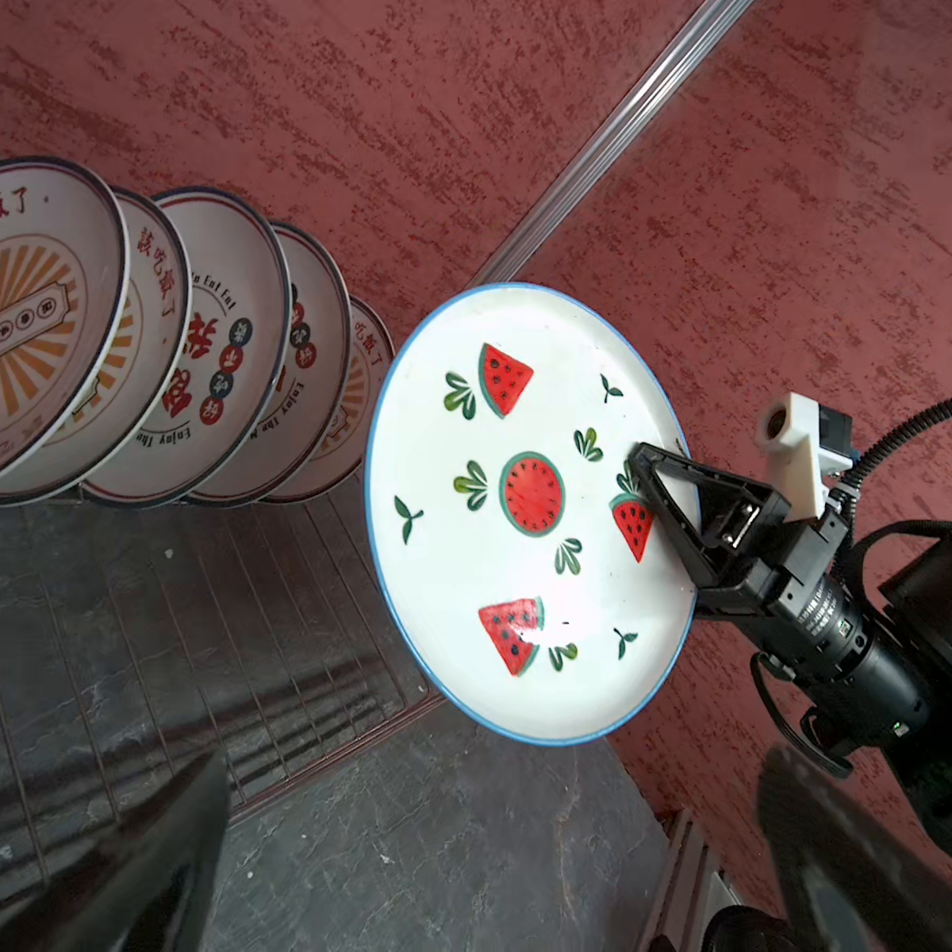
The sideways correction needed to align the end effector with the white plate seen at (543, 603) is 2.5 cm to the right.
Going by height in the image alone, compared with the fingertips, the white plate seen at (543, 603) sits higher.
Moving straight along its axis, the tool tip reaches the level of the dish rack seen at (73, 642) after 16.6 cm.
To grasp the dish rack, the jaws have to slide left.
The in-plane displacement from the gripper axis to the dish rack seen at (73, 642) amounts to 23.6 cm to the left and 12.8 cm down.
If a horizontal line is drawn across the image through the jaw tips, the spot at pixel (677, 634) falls above it.
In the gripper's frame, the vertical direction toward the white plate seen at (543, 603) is down.
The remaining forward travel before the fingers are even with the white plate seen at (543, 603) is 13.9 cm.
